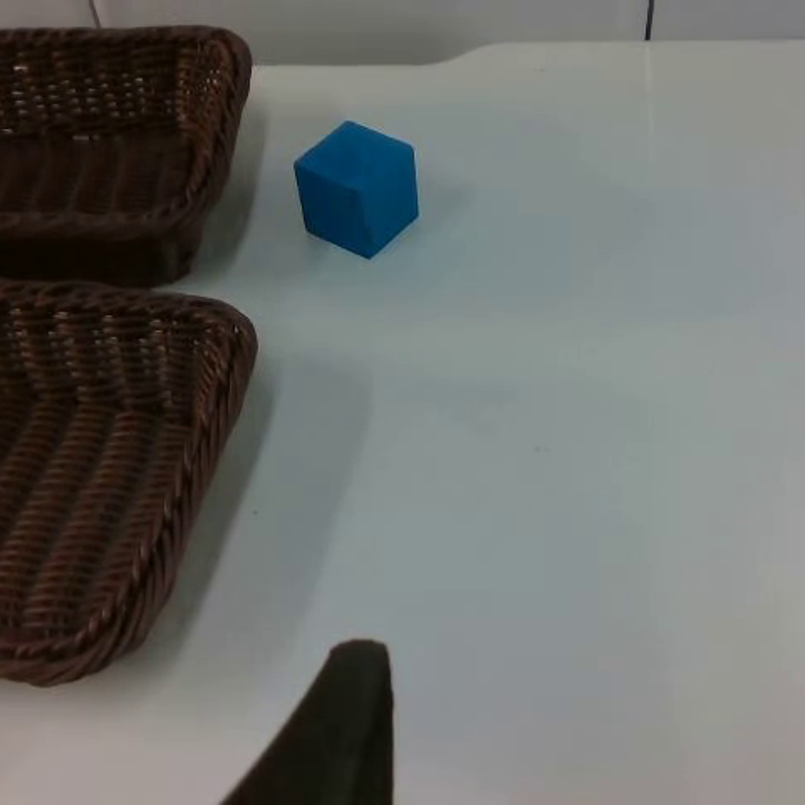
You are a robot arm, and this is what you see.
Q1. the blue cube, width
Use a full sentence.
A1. Measured across, the blue cube comes to 3.0 inches.

